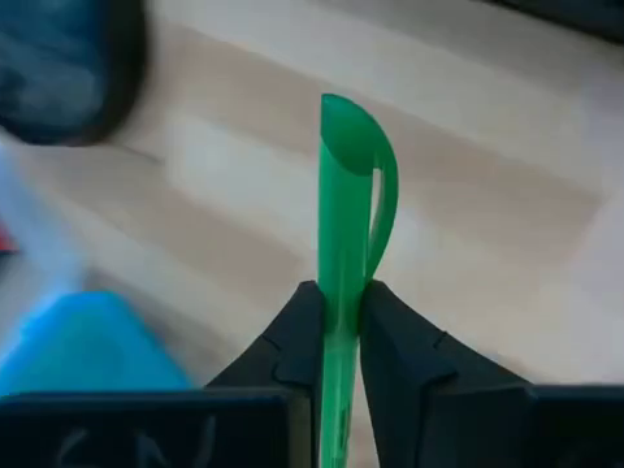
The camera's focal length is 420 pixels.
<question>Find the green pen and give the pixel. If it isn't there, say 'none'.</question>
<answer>(346, 207)</answer>
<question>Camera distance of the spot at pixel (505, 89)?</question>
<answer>~185 millimetres</answer>
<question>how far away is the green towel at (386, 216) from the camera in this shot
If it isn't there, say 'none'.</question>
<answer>none</answer>
